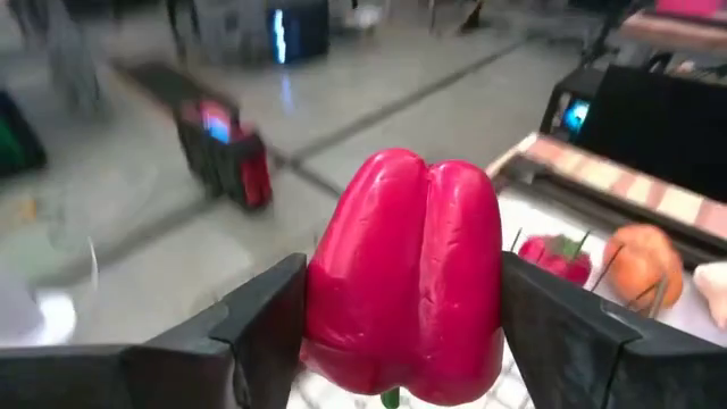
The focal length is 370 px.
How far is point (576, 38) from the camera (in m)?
3.876
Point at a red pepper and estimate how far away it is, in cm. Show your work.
Location: (402, 310)
Edge pixels: (398, 386), (418, 157)
Span in pixels = √((418 − 398)² + (386 − 157)²) = 230 px
Physical span ≈ 6.3 cm
Depth = focal length × physical span / span in pixels = 370 × 6.3 / 230 = 10.1 cm
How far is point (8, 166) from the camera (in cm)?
192.8
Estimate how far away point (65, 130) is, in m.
2.348
